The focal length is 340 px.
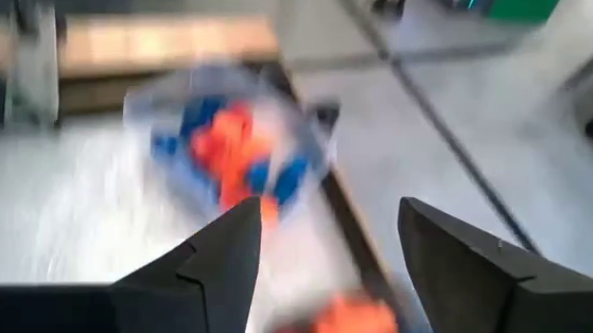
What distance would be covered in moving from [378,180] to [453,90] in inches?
34.93

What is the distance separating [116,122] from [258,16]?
170.3 centimetres

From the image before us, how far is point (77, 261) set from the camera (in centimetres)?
32.5

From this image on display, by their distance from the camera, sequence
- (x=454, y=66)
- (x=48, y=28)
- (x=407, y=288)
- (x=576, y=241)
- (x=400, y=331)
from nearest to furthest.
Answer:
(x=400, y=331), (x=407, y=288), (x=48, y=28), (x=576, y=241), (x=454, y=66)

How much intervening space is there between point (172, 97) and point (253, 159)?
119 mm

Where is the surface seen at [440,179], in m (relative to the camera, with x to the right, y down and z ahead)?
(0.651, 0.059, 1.569)

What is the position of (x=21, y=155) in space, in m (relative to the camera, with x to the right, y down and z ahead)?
(-0.301, -0.012, 0.368)

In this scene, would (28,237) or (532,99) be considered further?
(532,99)

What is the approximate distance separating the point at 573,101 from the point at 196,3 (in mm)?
2396

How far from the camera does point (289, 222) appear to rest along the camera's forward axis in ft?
1.31

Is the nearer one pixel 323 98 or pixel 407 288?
pixel 407 288

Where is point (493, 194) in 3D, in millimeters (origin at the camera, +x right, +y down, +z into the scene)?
(903, 128, 1591)

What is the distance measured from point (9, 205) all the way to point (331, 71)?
1.64 metres

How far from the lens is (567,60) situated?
249.2cm

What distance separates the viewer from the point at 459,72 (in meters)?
2.08

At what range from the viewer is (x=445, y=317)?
0.266 ft

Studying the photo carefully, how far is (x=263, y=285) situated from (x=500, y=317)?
12.33 inches

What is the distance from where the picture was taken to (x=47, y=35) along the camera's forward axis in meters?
0.43

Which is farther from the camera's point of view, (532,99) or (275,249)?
(532,99)

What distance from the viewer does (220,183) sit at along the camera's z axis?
0.36m

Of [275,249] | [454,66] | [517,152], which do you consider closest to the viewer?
[275,249]

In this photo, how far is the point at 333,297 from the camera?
359 mm

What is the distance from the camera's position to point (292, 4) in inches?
81.50
